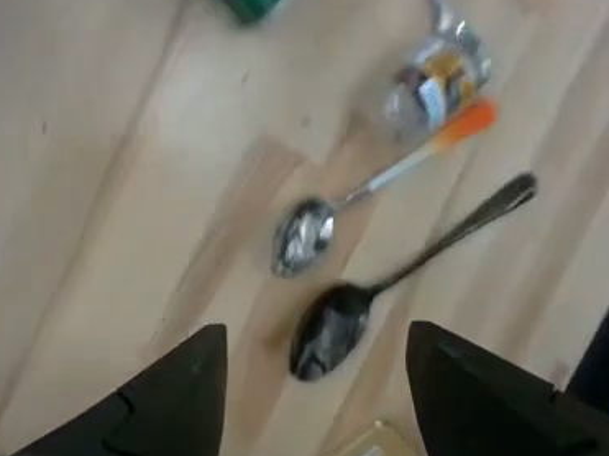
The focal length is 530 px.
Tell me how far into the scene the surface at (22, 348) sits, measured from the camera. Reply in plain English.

The camera is separated from the surface at (22, 348) by 248 millimetres.

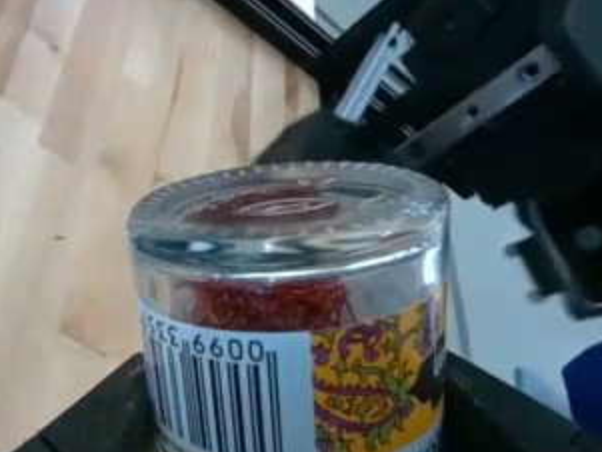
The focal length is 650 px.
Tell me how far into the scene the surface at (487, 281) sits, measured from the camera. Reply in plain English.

The camera is separated from the surface at (487, 281) by 2835 millimetres.

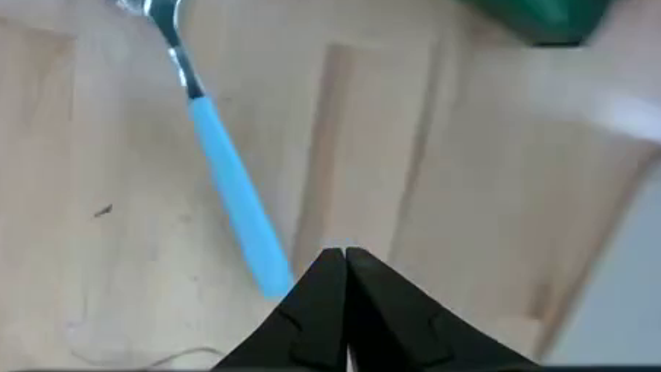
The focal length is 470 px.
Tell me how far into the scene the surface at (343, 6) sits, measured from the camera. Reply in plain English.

The camera is separated from the surface at (343, 6) by 177 millimetres.

